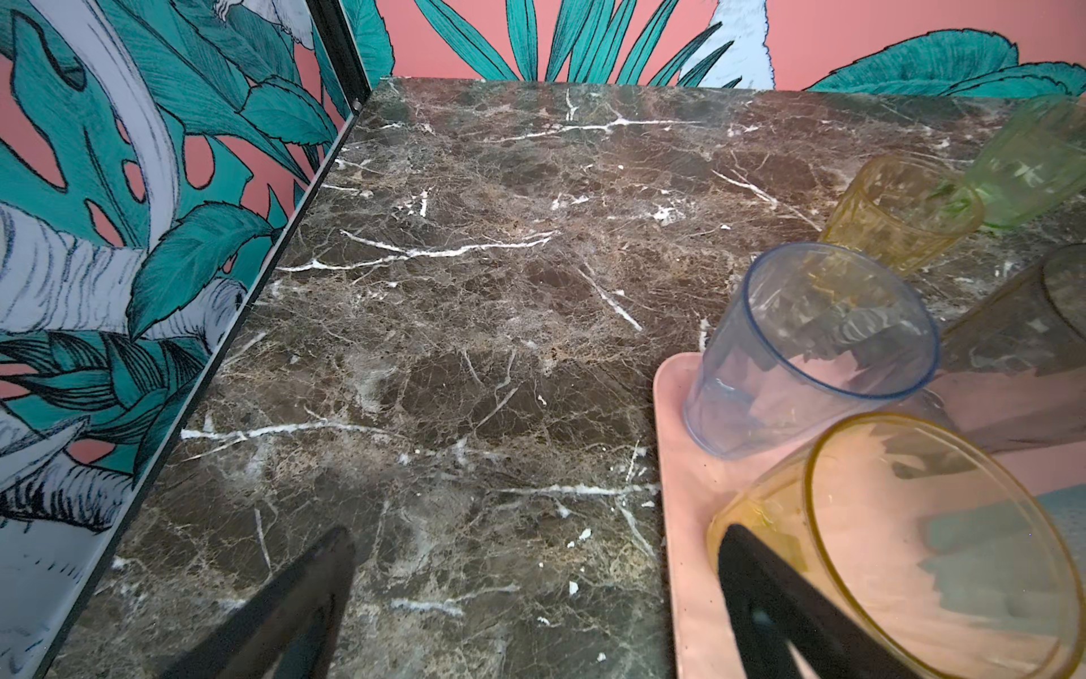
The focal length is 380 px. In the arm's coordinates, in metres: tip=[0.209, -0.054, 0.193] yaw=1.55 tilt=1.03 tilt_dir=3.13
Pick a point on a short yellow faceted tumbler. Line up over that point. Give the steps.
Short yellow faceted tumbler: pixel (936, 555)
Spot straight below the gripper: (530, 573)
Gap right in the picture ~ 0.175 m
Gap up in the picture ~ 0.003 m
Picture right, in the arm's axes = (cos(yaw), sin(yaw)) = (cos(1.55), sin(1.55)) = (0.021, 1.000)
Picture up, in the arm's axes = (-sin(yaw), cos(yaw)) = (-1.000, 0.021)
Move = gap right * picture right + gap up * picture up = 0.175 * (0.021, 1.000) + 0.003 * (-1.000, 0.021) = (0.001, 0.175) m
Target = tip + move = (0.209, -0.054) + (0.001, 0.175) = (0.210, 0.121) m
Distance to move = sqrt(0.001**2 + 0.175**2) = 0.175 m
Lined up to begin with (within 0.02 m)? 0.175 >= 0.02, so no
